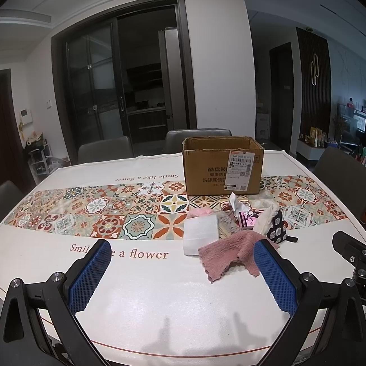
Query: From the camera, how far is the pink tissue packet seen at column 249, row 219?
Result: Roughly 387 millimetres.
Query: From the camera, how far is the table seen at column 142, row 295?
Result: Roughly 269 millimetres.
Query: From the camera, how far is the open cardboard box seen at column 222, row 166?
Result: Roughly 483 millimetres.
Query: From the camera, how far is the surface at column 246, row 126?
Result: Roughly 1583 millimetres.
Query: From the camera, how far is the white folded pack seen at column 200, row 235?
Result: Roughly 348 millimetres.
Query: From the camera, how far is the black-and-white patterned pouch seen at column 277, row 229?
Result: Roughly 332 millimetres.
